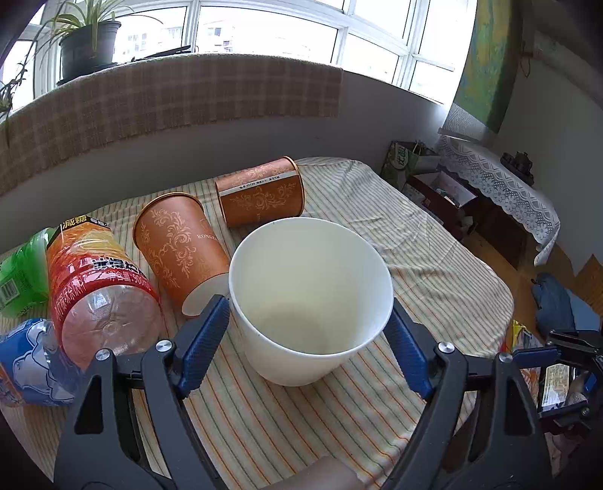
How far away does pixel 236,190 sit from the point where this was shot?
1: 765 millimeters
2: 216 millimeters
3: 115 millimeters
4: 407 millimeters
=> 2
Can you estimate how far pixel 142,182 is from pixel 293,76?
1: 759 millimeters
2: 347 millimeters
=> 2
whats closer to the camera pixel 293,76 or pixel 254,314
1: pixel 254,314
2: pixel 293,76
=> 1
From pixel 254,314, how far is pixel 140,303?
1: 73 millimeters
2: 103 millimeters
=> 1
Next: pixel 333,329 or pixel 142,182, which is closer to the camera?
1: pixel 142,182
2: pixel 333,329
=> 2
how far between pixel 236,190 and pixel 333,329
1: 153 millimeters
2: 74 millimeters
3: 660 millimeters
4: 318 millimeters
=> 1
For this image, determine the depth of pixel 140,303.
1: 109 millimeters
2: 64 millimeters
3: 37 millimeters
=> 1
